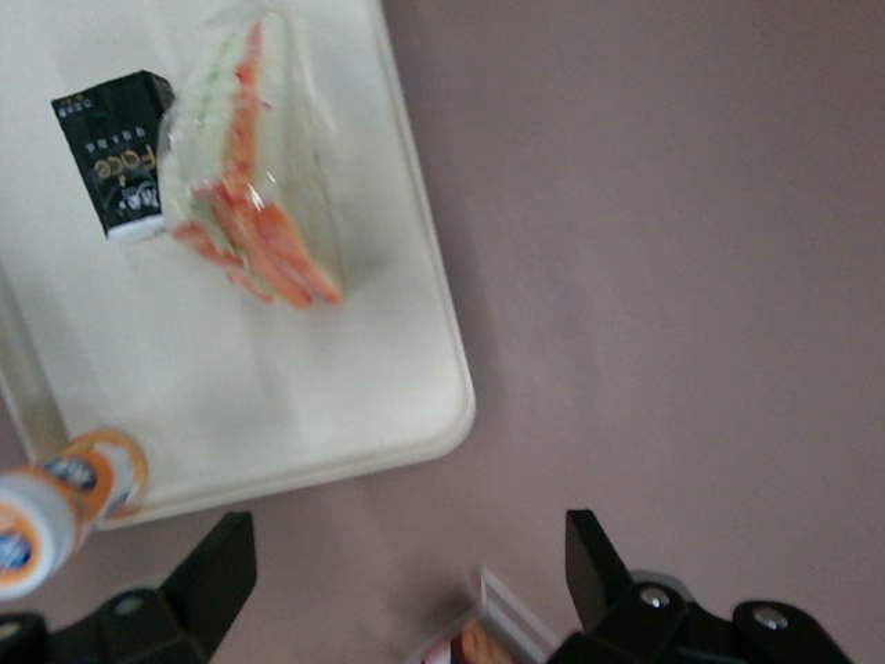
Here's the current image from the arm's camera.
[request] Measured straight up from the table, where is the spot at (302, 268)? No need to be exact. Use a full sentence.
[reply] Relative to the table, the height of the spot at (302, 268) is 6 cm.
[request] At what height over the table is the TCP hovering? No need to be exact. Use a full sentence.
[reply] The fingertips are 16 cm off the table.
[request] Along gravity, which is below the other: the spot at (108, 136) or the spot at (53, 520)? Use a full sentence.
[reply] The one that's lower is the spot at (108, 136).
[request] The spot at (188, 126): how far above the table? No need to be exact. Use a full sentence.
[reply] The spot at (188, 126) is 7 cm above the table.
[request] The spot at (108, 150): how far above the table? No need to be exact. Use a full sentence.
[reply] Measured up from the table, the spot at (108, 150) is at 3 cm.
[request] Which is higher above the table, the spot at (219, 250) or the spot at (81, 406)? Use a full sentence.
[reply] Of the spot at (219, 250) and the spot at (81, 406), the spot at (219, 250) is higher.
